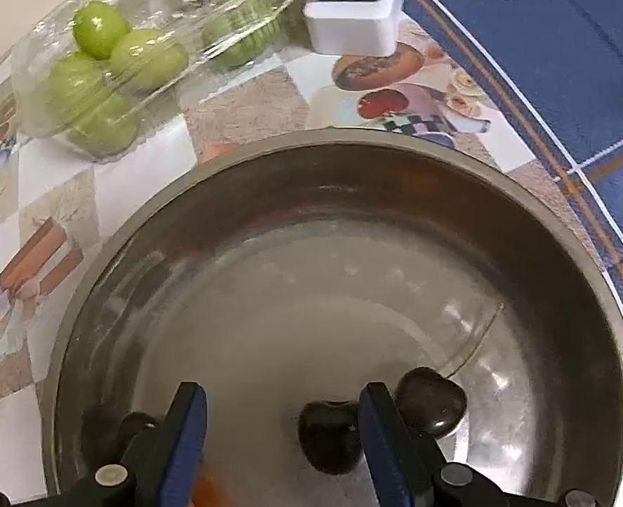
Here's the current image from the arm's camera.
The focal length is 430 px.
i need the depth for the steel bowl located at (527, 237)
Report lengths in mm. 146 millimeters.
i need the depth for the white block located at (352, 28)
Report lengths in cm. 21.0 centimeters.
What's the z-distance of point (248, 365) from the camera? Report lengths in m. 0.175 meters.
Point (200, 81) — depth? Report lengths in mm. 230 millimeters.
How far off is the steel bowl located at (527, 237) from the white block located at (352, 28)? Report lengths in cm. 14.3 centimeters.
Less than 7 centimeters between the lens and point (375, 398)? Nope.
